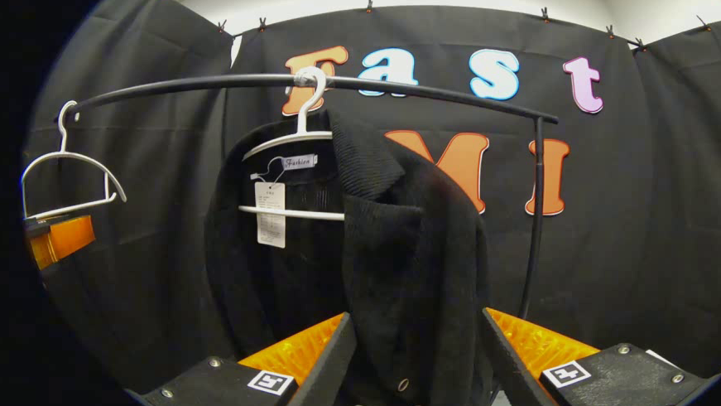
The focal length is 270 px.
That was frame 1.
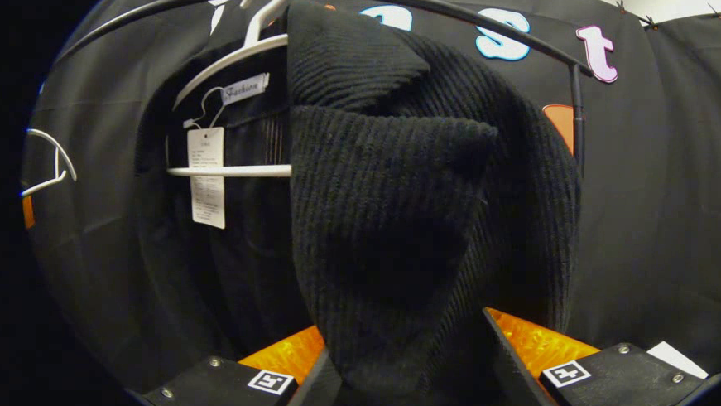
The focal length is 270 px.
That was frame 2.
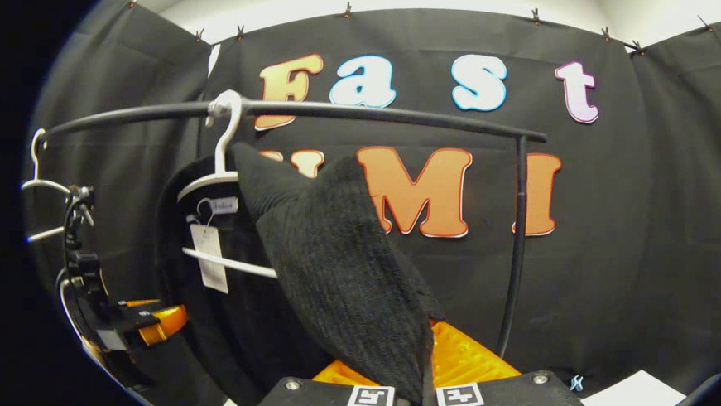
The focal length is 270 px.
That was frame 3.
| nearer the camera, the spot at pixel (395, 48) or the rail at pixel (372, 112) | the rail at pixel (372, 112) |
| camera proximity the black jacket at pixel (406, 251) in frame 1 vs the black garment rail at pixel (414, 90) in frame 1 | the black jacket |
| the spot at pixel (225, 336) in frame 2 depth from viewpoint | 23 centimetres |
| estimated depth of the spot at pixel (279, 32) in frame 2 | 14 centimetres |
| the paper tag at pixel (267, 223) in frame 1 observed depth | 35 centimetres |
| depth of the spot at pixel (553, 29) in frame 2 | 54 centimetres |
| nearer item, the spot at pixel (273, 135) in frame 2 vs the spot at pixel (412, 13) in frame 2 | the spot at pixel (273, 135) in frame 2 |
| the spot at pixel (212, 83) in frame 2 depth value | 17 centimetres |
